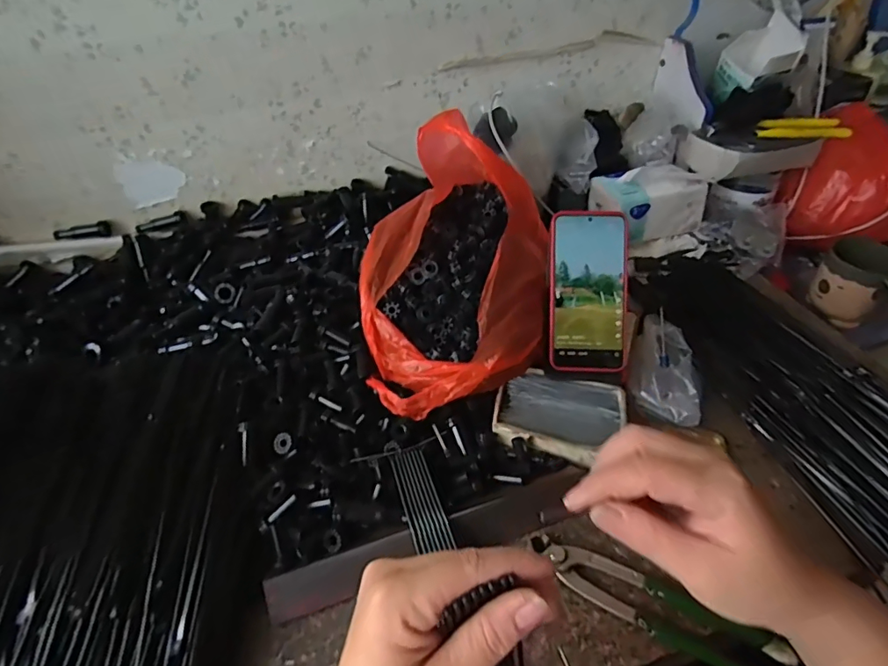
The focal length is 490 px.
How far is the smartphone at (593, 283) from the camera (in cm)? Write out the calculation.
Edge pixels: (589, 211), (587, 372)
Actual span parallel to the image plane ~ 16.6 cm
Span in the image = sqrt((589 - 587)**2 + (372 - 211)**2) = 161 px
Depth = focal length * actual span / span in the image = 490 * 16.6 / 161 = 50.5 cm
